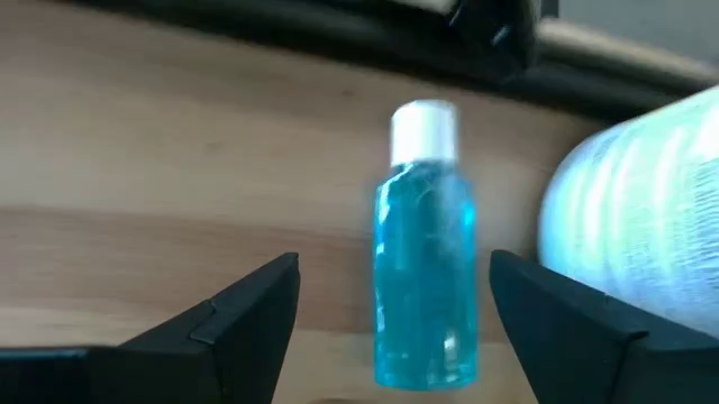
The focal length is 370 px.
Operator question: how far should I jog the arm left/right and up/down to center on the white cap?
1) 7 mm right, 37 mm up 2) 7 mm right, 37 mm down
1
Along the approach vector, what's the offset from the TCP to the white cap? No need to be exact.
13 mm
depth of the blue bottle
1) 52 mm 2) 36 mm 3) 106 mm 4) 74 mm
3
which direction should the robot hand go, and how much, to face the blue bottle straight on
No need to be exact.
6 mm right, 3 mm down
